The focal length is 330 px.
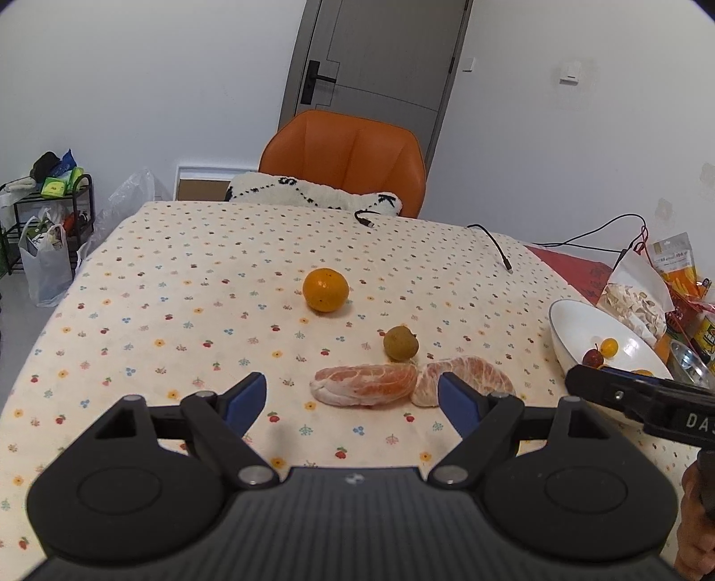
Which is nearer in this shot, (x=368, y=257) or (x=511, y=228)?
(x=368, y=257)

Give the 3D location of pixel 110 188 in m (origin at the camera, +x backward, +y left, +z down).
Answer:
(-1.324, 1.274, -0.573)

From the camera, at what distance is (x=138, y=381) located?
0.586 feet

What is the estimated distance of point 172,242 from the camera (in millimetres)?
340

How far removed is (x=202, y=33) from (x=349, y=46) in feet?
2.399

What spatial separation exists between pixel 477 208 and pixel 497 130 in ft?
1.277

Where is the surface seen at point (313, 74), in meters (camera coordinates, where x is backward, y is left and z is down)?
(-1.347, 0.197, -1.091)

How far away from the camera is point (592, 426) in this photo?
0.071 metres

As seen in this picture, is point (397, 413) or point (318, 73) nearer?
point (397, 413)

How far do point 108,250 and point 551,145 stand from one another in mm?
1343

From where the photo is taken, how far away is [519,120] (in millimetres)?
1128

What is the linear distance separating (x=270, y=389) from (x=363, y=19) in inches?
69.81

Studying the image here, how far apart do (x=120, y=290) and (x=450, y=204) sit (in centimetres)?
163.3

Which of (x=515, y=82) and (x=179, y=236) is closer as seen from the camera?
(x=179, y=236)

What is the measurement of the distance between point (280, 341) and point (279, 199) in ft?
2.098

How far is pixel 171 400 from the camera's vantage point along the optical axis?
0.577ft

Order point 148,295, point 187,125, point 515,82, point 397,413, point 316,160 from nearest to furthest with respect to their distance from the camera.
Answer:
point 397,413, point 148,295, point 316,160, point 515,82, point 187,125

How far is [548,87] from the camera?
37.42 inches

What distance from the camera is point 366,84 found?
1.444 meters

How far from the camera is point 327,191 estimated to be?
2.818 feet

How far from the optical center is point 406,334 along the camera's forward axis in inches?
9.92

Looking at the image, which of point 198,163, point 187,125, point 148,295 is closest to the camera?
point 148,295

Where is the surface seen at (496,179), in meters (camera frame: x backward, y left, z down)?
(-1.306, -0.625, -0.522)
